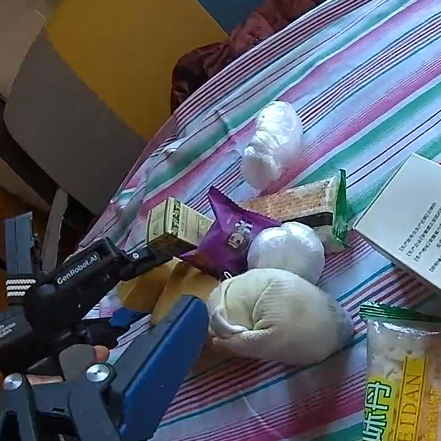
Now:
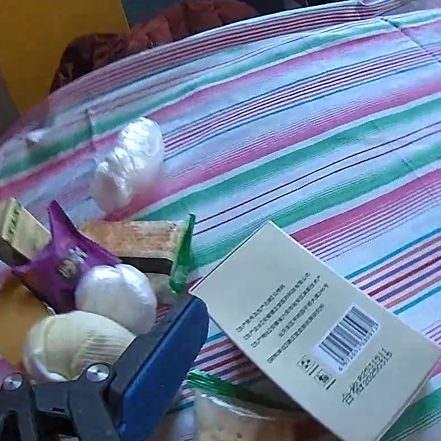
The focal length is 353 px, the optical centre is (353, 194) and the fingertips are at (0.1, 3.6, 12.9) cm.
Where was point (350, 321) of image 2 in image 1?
out of view
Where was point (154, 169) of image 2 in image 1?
[296, 141]
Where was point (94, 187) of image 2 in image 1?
[244, 171]
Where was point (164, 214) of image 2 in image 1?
[315, 177]
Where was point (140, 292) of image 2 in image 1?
[308, 242]
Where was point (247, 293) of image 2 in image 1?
[404, 217]
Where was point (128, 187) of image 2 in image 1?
[277, 162]
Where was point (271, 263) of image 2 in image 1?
[420, 186]
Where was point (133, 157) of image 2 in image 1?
[275, 135]
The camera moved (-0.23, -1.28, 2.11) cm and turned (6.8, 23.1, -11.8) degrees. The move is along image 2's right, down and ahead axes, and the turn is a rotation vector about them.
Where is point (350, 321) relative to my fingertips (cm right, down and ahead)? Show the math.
Match in image 1: out of view, so can't triangulate
Estimated depth ≈ 12.6 cm
Right of the camera ≈ -0.1 cm
Down from the camera ≈ 4.8 cm
Offset = (right, down, depth) − fingertips = (-0.1, 4.8, 12.6) − (0.1, 3.6, 12.9) = (-0.2, 1.2, -0.3) cm
Would the fingertips close on that exact spot? yes
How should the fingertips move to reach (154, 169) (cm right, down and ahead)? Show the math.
Match in image 1: (296, 141)
Lens distortion: too large to triangulate
Estimated depth ≈ 22.8 cm
Right of the camera ≈ -14.6 cm
Down from the camera ≈ -1.9 cm
Offset = (right, down, depth) − fingertips = (-14.6, -1.9, 22.8) − (0.1, 3.6, 12.9) = (-14.7, -5.5, 9.9) cm
Would the fingertips close on that exact spot? no
